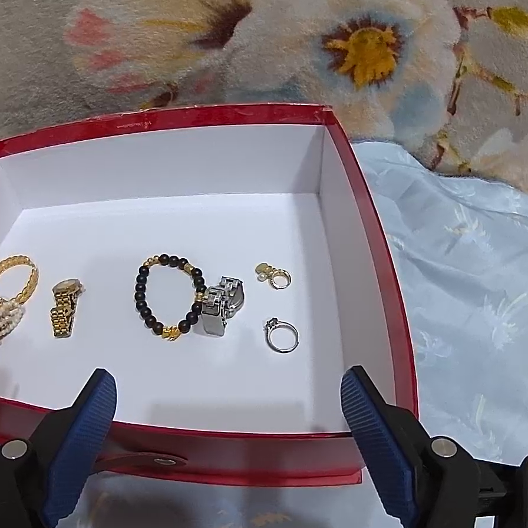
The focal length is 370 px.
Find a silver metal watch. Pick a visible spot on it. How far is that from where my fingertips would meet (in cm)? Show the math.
Where the fingertips would meet: at (232, 382), depth ~ 12.9 cm
Silver metal watch: at (221, 302), depth ~ 24.0 cm
Ahead = object depth - fingertip depth = 24.0 - 12.9 = 11.1 cm
Right of the fingertips ~ -0.6 cm
Down from the fingertips ~ -2.3 cm
Total distance = sqrt(ahead**2 + right**2 + down**2) = sqrt(11.1**2 + (-0.6)**2 + (-2.3)**2) = 11.4 cm
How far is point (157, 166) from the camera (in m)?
0.312
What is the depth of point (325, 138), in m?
0.272
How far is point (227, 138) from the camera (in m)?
0.286
